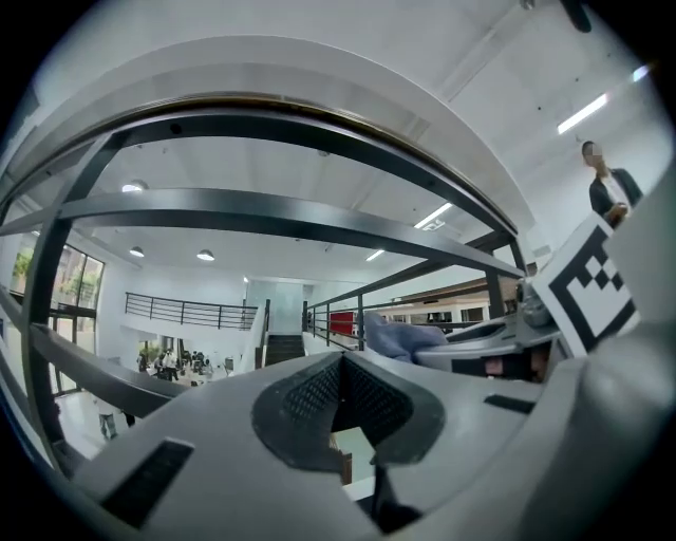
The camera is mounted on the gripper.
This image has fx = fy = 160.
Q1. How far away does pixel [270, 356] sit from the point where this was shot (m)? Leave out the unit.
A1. 4.43

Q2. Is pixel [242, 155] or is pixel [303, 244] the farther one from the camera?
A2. pixel [303, 244]

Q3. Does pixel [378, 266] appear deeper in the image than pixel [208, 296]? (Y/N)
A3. Y

